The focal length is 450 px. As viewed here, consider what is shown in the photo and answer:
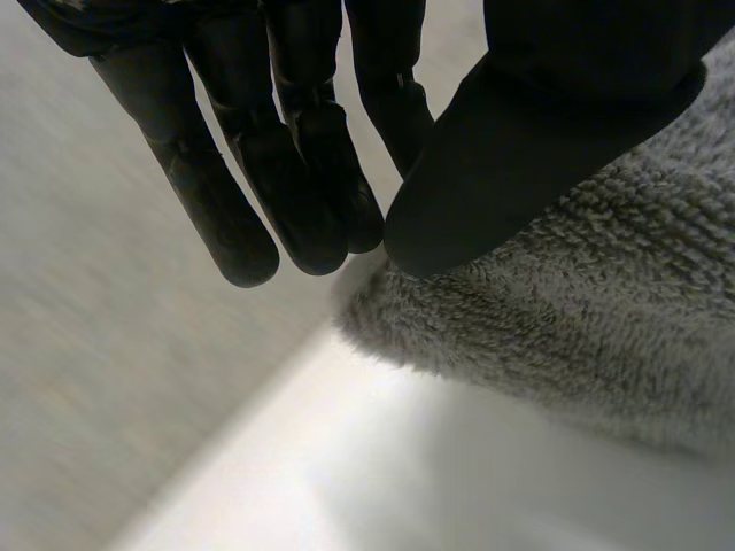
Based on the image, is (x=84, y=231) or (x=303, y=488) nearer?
(x=303, y=488)

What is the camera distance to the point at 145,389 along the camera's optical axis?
1.519 ft

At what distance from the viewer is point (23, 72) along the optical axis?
1.408ft

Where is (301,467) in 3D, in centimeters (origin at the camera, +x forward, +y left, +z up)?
(38.3, 5.7, -16.1)

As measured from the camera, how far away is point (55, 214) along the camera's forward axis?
1.430 ft

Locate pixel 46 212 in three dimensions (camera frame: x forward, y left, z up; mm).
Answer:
(433, 312, 64)

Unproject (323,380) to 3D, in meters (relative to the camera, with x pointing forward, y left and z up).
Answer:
(0.491, 0.049, -0.110)

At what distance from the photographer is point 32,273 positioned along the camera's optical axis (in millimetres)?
427

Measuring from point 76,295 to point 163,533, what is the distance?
260 mm

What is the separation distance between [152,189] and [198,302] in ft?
0.419

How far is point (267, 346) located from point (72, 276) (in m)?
0.207

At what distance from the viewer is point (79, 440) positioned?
17.25 inches

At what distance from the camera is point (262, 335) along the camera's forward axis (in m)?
0.514

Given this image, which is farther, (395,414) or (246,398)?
(246,398)

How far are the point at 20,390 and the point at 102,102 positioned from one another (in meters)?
0.293

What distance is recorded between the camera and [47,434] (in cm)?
42.7

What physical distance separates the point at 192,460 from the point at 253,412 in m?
0.078

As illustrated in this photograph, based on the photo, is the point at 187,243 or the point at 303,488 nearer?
the point at 303,488

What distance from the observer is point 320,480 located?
0.349 meters

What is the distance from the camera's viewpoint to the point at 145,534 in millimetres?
458

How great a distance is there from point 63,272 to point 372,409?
32.8 centimetres
